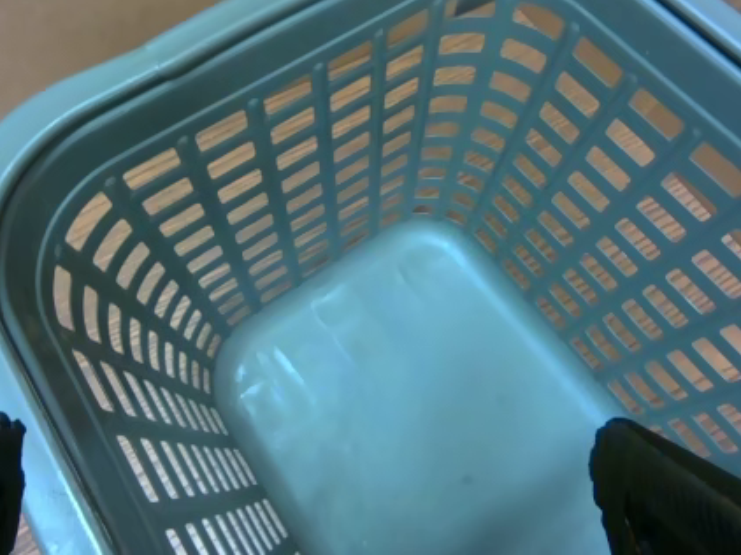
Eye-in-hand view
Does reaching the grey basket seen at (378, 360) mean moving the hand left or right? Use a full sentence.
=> Aligning the TCP with the grey basket seen at (378, 360) requires a shift to the right.
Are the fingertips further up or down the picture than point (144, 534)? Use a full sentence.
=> In the picture, the fingertips appear further up.
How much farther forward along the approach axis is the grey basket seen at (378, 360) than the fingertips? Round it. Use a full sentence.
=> Moving straight along its axis, the tool tip reaches the level of the grey basket seen at (378, 360) after 27 centimetres.
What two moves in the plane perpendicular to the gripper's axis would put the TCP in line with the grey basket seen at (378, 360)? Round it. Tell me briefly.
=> The gripper should go 4 centimetres right and 19 centimetres down.
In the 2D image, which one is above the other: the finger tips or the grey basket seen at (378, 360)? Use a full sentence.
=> The grey basket seen at (378, 360) appears above the finger tips in the 2D image.
